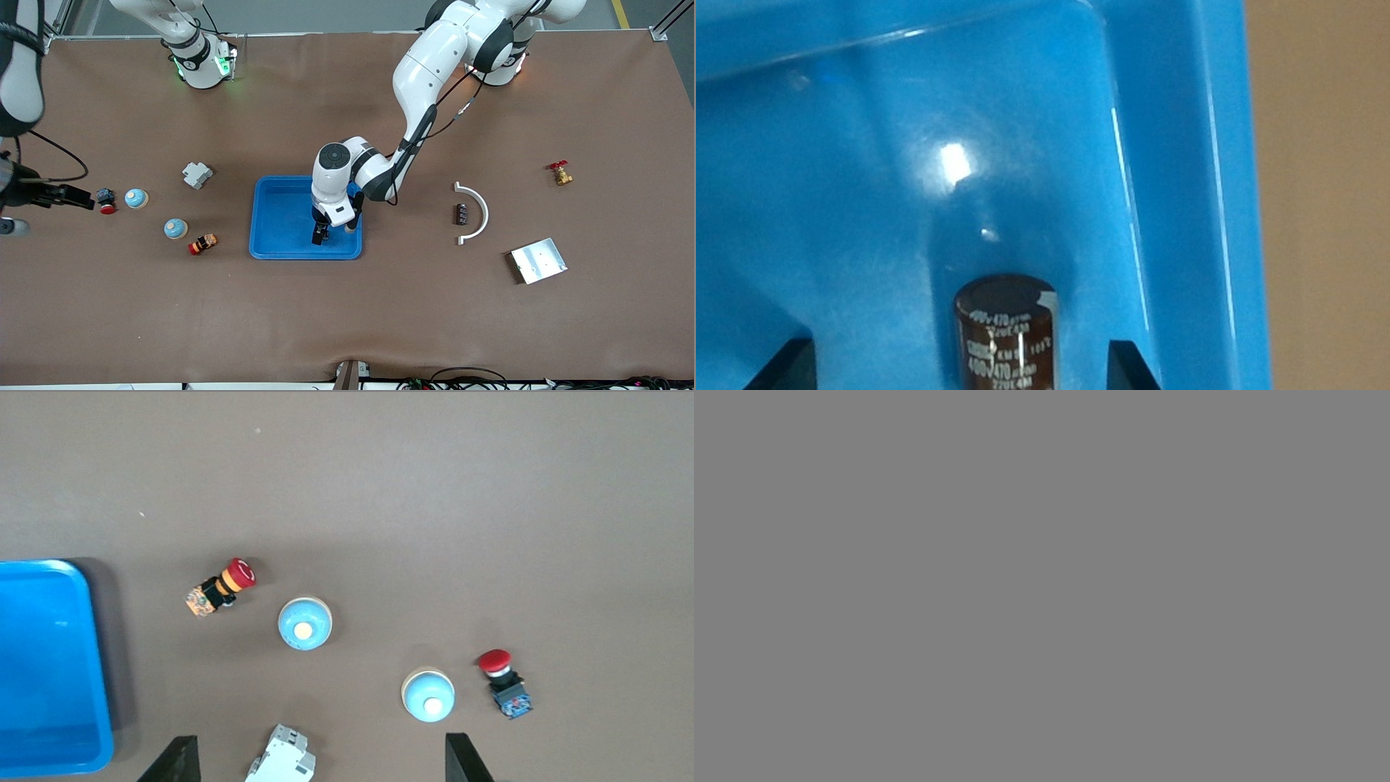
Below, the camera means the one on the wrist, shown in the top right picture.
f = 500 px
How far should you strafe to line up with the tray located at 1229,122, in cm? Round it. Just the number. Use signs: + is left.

-7

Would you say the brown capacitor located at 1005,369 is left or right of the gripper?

right

